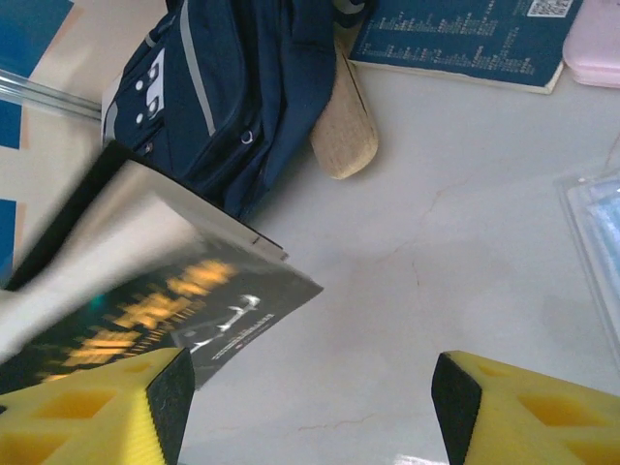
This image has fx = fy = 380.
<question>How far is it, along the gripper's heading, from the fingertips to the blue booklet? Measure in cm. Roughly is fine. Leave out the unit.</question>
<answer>28</answer>
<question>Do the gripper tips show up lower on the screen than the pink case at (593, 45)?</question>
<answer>yes</answer>
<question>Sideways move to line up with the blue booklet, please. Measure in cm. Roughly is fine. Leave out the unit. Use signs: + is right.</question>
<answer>12</answer>
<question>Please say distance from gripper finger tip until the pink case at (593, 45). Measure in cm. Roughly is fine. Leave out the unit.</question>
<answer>26</answer>
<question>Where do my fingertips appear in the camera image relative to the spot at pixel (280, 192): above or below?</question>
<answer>below</answer>
